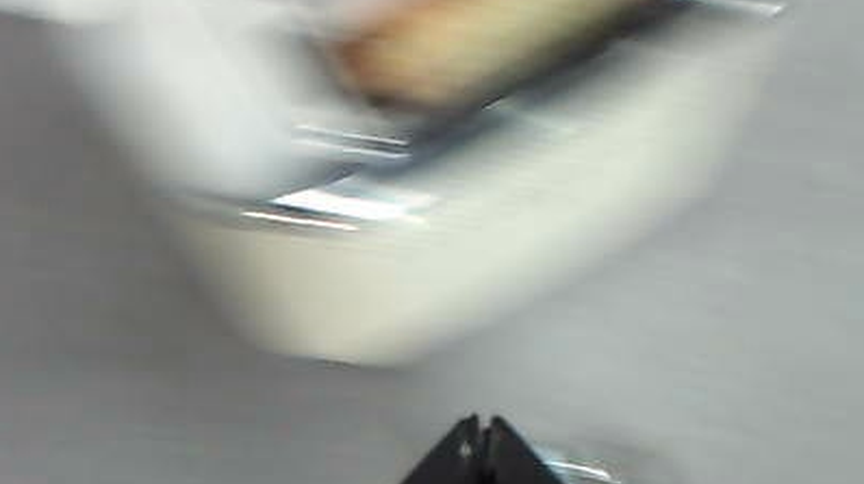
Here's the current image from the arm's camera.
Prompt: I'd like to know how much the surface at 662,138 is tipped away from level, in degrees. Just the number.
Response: 90

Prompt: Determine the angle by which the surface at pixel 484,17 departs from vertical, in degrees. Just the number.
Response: 85

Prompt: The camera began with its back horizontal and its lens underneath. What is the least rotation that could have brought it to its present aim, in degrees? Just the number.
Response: 23

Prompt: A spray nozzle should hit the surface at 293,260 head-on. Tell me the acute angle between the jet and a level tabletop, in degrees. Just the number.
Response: 2

